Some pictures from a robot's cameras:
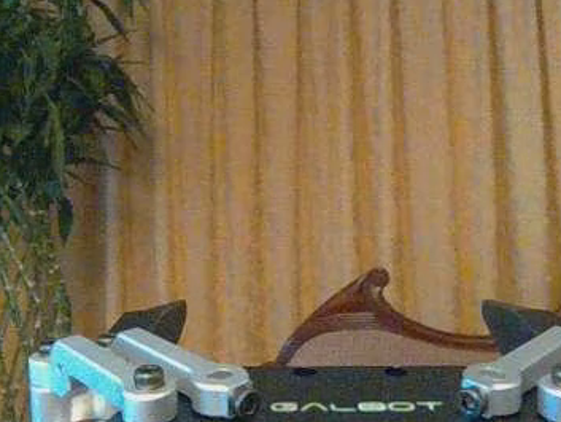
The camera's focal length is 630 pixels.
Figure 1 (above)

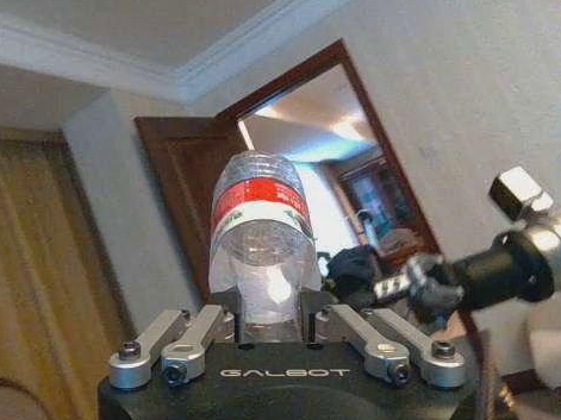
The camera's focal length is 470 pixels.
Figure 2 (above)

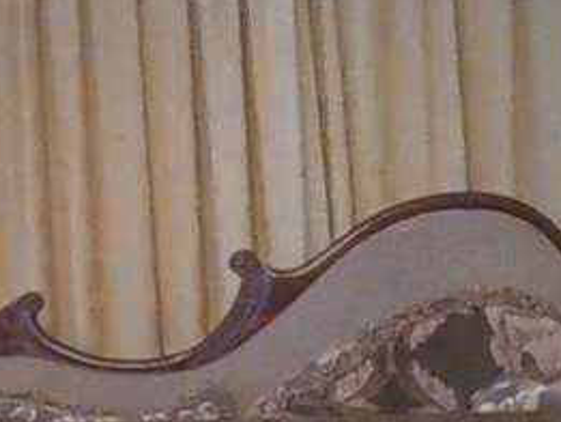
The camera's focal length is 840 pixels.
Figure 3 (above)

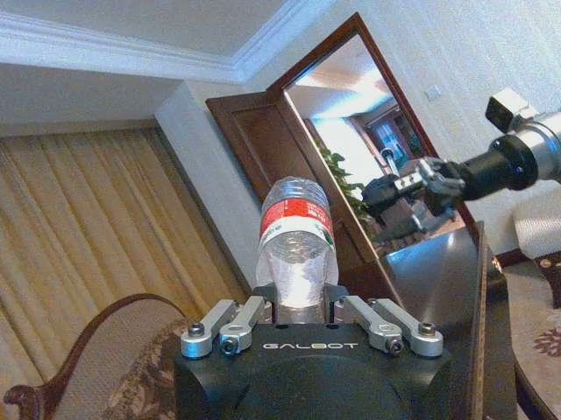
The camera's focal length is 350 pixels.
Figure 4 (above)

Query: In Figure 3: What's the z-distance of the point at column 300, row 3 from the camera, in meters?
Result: About 2.6 meters
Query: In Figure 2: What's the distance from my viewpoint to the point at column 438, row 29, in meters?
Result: About 2.4 meters
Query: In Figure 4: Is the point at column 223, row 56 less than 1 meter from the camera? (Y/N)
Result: N
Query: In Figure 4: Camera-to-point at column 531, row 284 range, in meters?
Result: About 2.0 meters
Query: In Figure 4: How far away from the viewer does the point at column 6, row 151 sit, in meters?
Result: About 2.2 meters
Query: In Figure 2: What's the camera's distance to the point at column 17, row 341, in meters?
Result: About 2.3 meters
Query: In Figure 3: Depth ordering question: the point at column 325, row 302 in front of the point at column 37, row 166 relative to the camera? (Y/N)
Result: Y
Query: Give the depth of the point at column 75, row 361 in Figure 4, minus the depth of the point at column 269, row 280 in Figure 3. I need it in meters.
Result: -0.6 meters
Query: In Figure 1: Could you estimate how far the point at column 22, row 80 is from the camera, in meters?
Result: About 1.7 meters
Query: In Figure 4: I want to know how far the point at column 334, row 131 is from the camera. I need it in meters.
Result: About 3.0 meters
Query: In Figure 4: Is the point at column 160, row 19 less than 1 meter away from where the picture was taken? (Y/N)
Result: N
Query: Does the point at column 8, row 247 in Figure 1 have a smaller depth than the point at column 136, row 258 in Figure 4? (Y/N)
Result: Y
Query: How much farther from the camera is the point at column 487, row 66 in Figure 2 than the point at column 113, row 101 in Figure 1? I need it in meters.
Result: 0.3 meters
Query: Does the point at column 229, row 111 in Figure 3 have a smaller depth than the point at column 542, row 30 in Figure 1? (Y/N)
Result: N
